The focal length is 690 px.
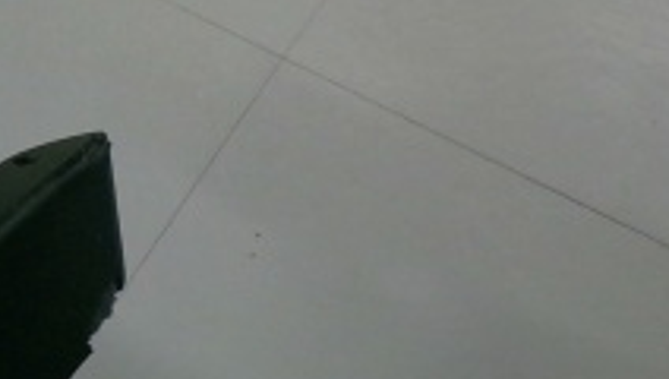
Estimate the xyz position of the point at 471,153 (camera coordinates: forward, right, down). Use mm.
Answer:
(177, 36, -10)

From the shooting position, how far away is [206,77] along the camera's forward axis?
20.1cm

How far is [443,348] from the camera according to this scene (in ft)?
0.54

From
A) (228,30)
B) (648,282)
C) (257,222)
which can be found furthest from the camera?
(228,30)

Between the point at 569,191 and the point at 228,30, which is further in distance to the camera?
the point at 228,30

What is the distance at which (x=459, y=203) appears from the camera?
0.570 feet

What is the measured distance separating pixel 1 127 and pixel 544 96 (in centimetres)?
15.8

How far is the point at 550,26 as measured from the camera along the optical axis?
182 mm

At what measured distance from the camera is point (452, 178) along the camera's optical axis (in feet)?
0.58

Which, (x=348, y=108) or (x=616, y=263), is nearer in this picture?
(x=616, y=263)

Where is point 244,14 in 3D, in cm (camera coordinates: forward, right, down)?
(20.5, -2.7, -5.3)

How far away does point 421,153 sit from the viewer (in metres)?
0.18

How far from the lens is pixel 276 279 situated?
17.8 cm

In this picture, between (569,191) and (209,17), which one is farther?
(209,17)

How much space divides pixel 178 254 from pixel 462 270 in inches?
2.93

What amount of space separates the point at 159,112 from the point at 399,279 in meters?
0.09

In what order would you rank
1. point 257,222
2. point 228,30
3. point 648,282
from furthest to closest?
point 228,30
point 257,222
point 648,282

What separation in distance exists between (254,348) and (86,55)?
0.10 meters

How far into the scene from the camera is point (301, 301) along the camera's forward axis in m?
0.17

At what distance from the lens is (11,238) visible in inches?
2.77

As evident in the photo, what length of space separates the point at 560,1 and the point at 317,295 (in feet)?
0.34

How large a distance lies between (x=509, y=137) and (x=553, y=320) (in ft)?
0.15

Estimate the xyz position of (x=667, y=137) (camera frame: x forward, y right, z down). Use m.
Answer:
(0.167, 0.084, -0.013)
